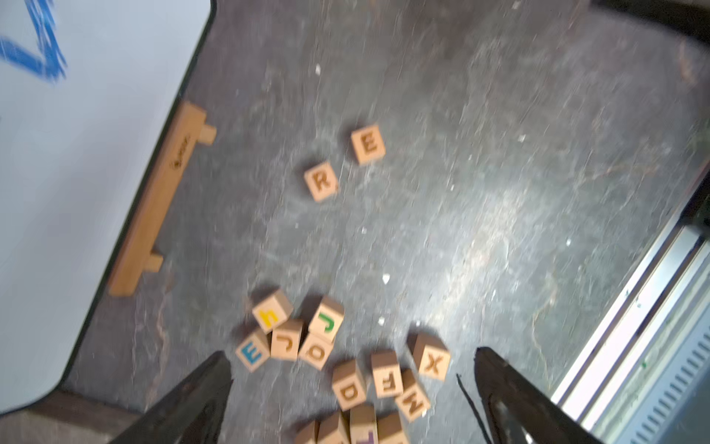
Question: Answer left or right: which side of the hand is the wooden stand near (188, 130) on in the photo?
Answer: left

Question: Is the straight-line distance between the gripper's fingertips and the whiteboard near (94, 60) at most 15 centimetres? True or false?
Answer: false

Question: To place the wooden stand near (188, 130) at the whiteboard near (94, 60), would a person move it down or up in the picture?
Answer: up

